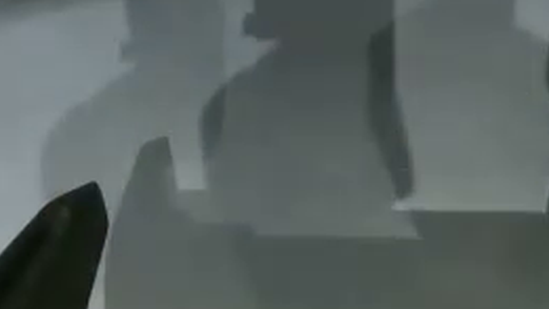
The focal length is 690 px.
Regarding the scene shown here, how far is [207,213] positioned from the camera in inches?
6.69

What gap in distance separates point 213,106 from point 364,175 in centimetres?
4.1

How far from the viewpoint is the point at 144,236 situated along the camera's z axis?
0.171 m

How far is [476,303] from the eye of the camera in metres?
0.159

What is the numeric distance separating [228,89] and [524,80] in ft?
0.238

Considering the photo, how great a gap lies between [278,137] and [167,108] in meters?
0.029

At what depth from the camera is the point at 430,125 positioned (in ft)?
0.552

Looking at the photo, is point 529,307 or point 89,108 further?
point 89,108

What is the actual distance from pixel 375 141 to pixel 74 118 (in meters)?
0.075

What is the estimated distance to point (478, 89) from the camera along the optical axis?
0.169m

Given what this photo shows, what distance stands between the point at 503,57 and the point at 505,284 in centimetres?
5.5

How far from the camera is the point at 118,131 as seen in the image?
176mm

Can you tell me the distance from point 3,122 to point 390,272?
0.103 m

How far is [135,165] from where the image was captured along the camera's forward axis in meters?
0.174

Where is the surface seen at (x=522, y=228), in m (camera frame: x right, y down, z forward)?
(0.060, 0.018, 0.161)

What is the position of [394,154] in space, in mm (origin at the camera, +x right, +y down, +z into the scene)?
(30, 0, 168)

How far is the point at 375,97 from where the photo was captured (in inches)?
6.72

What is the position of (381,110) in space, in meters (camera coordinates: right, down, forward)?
(0.027, -0.010, 0.170)

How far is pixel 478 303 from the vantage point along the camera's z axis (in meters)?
0.159
